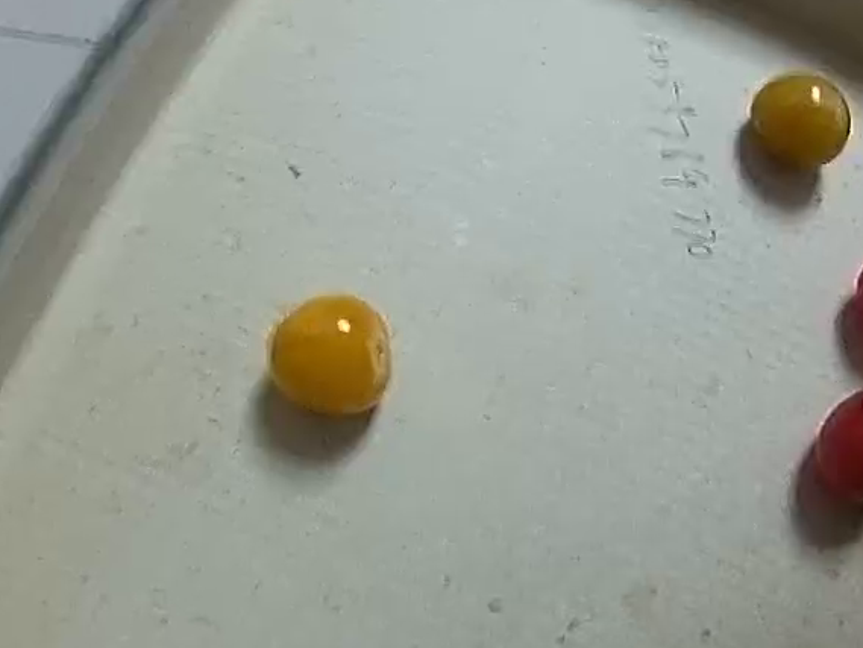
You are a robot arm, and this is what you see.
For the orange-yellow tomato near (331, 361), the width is 2 centimeters.
